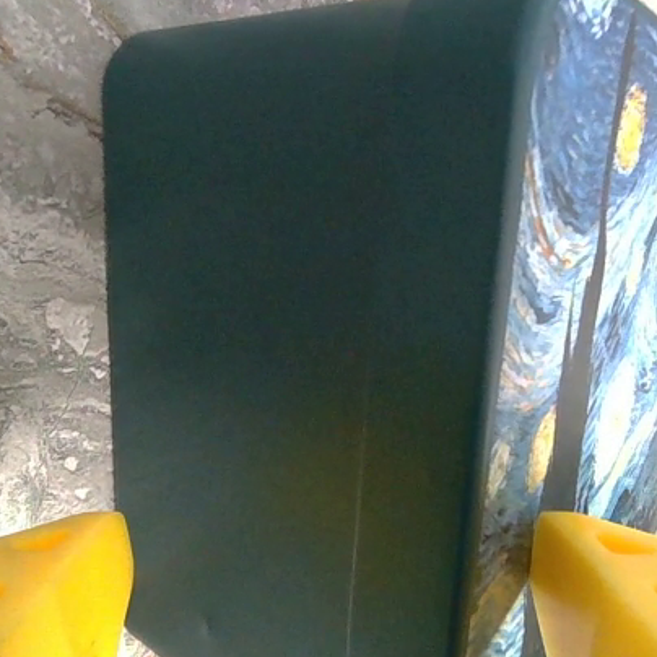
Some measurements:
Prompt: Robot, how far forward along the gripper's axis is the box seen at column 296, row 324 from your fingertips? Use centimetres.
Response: 0.6

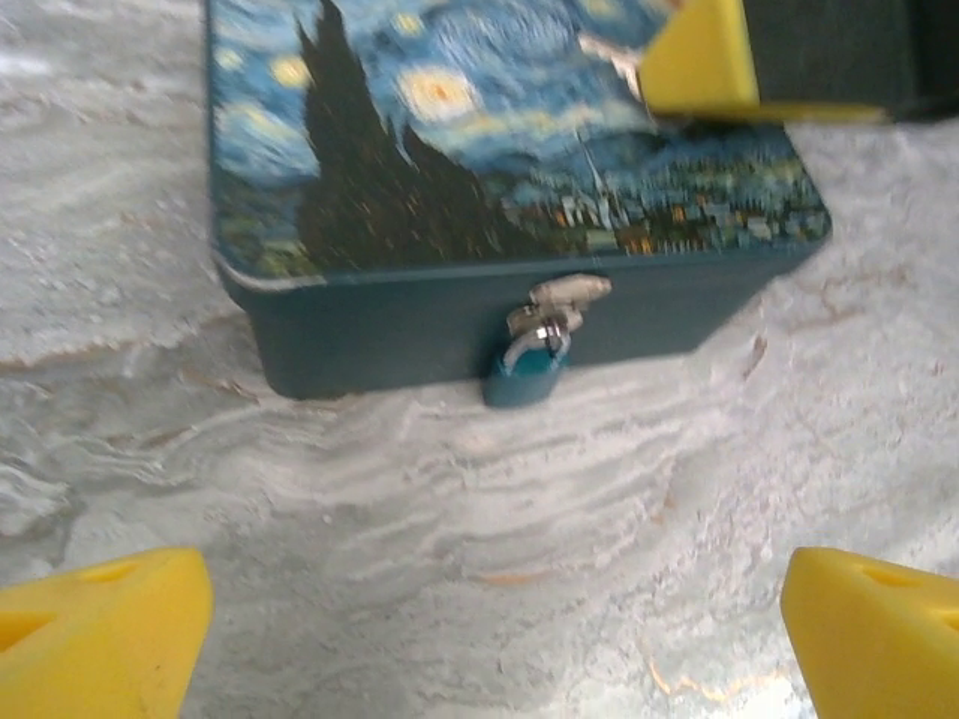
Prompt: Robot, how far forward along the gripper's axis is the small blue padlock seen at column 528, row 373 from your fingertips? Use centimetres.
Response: 9.8

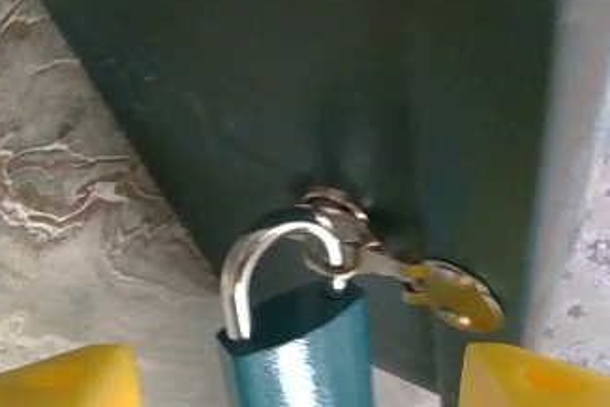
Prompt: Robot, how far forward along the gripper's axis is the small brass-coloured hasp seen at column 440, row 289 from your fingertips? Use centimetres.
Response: 2.2

